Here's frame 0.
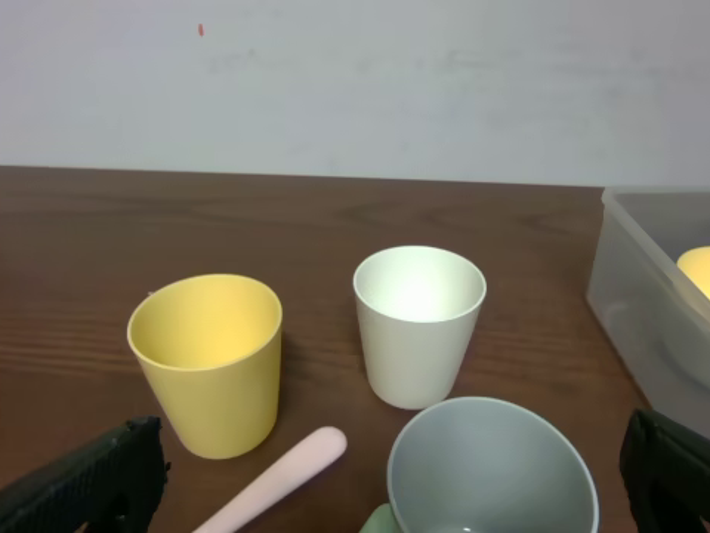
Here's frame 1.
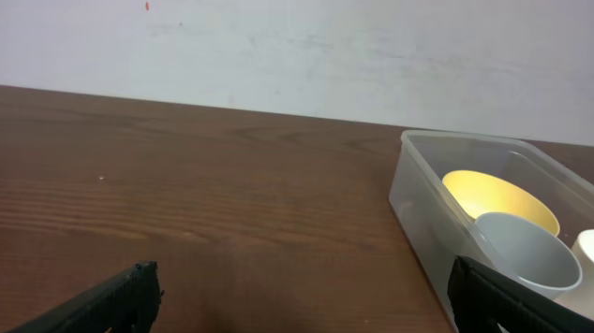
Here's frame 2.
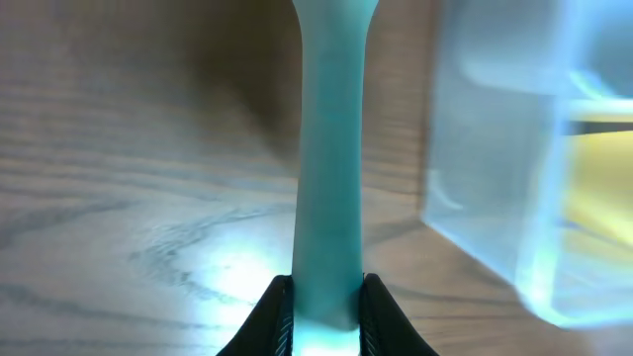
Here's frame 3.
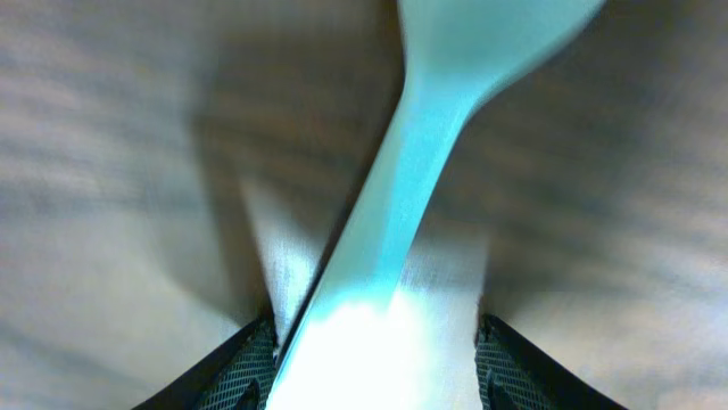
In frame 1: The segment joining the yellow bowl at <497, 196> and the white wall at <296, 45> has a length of 393 millimetres.
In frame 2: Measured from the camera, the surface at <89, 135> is 157 millimetres away.
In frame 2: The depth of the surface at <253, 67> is 172 millimetres.
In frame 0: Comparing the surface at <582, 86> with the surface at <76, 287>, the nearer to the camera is the surface at <76, 287>.
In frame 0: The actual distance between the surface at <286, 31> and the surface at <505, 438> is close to 467 millimetres.
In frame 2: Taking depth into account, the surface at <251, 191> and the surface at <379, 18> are 124 millimetres apart.
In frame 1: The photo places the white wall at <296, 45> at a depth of 540 millimetres.
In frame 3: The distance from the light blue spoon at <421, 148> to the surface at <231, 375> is 56 millimetres.
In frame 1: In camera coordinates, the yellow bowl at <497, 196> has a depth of 356 millimetres.
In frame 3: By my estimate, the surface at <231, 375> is 69 millimetres from the camera.
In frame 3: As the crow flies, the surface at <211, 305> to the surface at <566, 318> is 89 millimetres.
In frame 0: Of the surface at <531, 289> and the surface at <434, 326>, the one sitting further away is the surface at <531, 289>.
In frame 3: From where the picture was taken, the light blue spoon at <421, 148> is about 72 millimetres away.
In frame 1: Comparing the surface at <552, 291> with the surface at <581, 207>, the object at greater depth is the surface at <581, 207>.
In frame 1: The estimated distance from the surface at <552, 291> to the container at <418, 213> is 132 millimetres.
